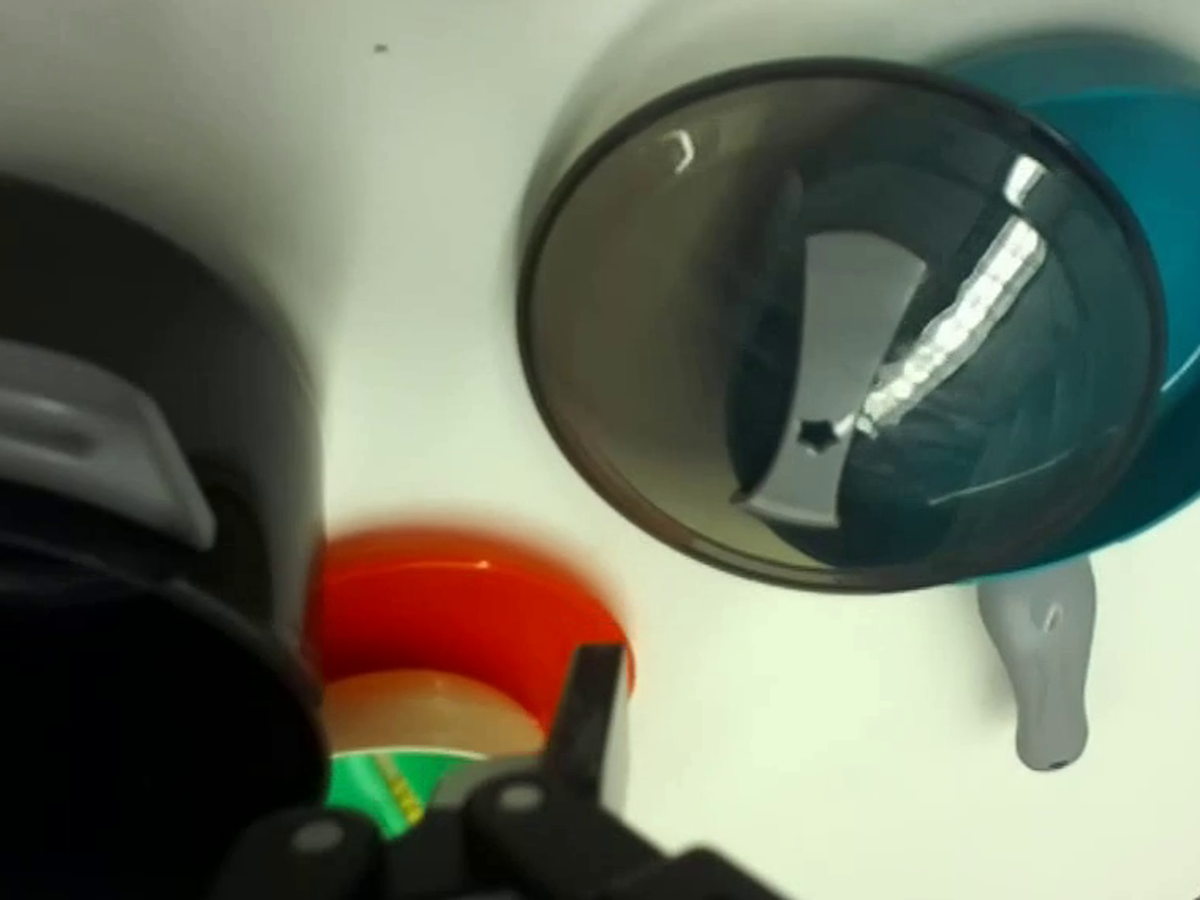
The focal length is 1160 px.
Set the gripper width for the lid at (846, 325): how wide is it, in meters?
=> That'd be about 0.108 meters.
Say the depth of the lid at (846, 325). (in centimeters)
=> 19.5 centimeters.
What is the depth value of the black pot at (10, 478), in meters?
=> About 0.132 meters.
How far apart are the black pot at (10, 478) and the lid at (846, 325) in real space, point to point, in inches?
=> Estimated: 4.9 inches.
